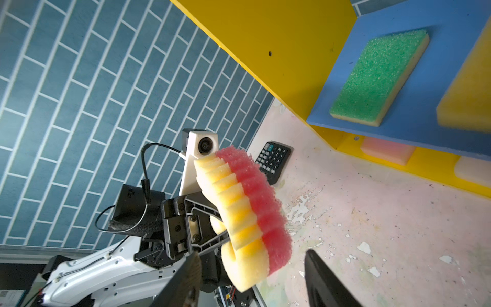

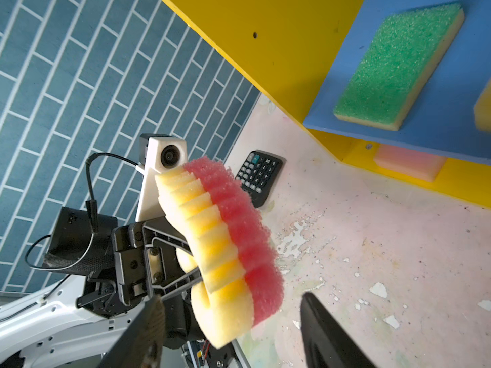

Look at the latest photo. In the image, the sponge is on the right.
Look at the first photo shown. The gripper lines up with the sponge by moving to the right.
